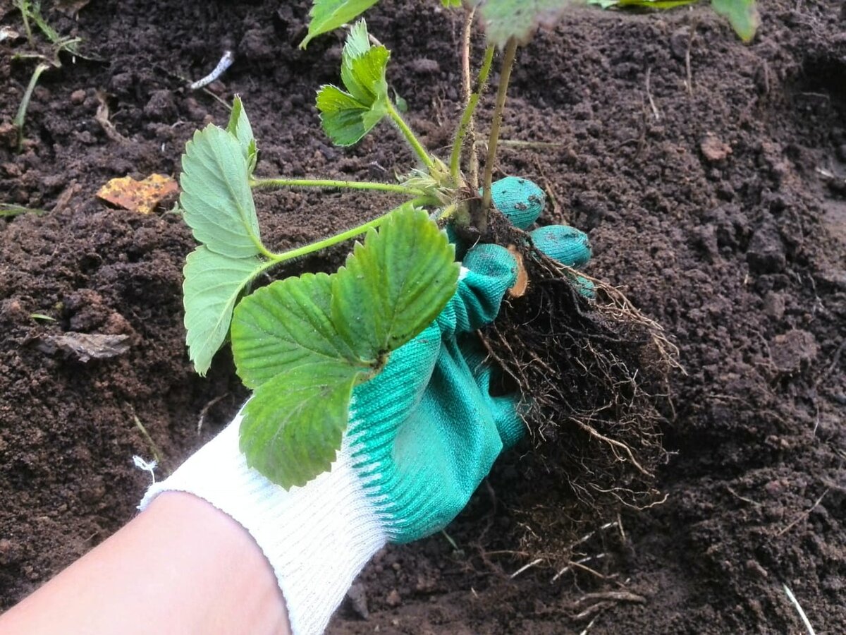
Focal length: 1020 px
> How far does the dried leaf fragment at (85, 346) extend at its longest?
about 4 cm
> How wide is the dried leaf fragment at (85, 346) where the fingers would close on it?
about 1 cm
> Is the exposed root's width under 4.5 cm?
no
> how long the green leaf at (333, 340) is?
about 9 cm
